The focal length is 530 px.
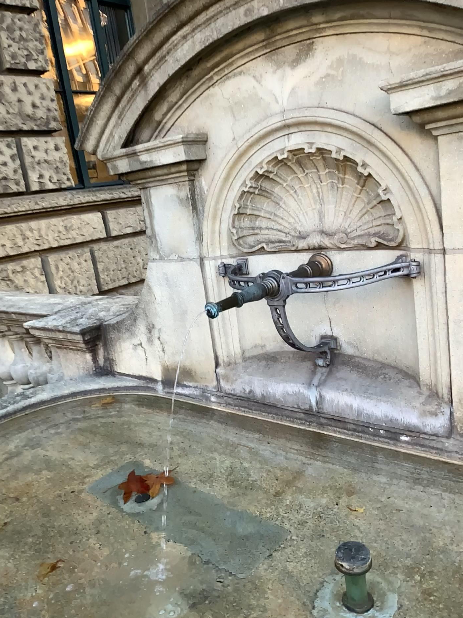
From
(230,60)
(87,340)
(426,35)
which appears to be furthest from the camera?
(87,340)

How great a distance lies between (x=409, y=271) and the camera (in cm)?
151

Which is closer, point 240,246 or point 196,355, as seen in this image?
point 240,246

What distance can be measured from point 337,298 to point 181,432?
91 cm

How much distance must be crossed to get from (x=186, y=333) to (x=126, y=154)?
2.43 feet

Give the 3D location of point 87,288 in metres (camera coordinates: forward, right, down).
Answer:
(4.89, -1.34, -0.19)

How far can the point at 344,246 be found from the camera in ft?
5.72

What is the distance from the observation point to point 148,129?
2001 mm

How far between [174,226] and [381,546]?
1321 mm

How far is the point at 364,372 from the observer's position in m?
1.75

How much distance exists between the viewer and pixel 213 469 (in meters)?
2.20

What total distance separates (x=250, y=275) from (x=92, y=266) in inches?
135

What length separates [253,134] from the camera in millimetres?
1737

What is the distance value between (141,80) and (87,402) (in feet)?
4.75

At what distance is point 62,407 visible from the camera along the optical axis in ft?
8.08

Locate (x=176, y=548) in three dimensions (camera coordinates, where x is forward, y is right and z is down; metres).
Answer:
(1.34, -0.14, 0.60)

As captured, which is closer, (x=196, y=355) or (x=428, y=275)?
(x=428, y=275)

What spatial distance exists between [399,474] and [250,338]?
712mm

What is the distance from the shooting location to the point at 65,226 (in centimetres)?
477

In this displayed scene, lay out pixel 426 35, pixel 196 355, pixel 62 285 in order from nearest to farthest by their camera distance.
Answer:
pixel 426 35, pixel 196 355, pixel 62 285

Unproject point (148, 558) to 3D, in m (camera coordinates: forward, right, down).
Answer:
(1.31, -0.20, 0.62)

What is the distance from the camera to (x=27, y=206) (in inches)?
179

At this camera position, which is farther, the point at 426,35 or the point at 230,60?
the point at 230,60
